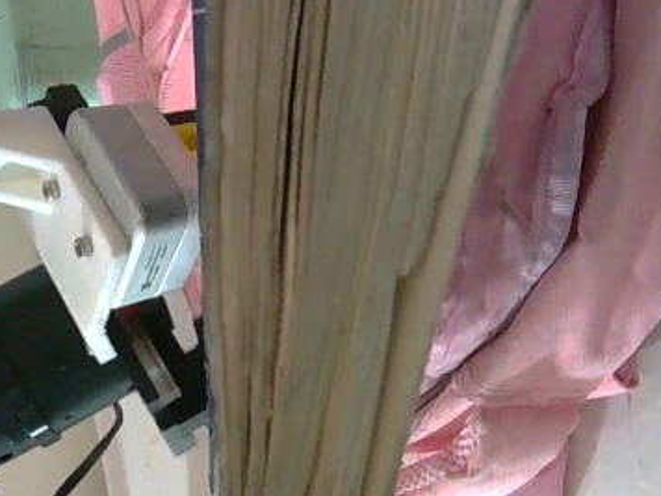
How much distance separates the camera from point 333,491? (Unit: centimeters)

6

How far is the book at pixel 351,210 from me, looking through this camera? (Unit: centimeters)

6

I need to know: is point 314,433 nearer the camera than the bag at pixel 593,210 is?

Yes.

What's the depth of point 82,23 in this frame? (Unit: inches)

23

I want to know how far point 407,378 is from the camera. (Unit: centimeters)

6

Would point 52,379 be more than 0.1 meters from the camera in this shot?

Yes.

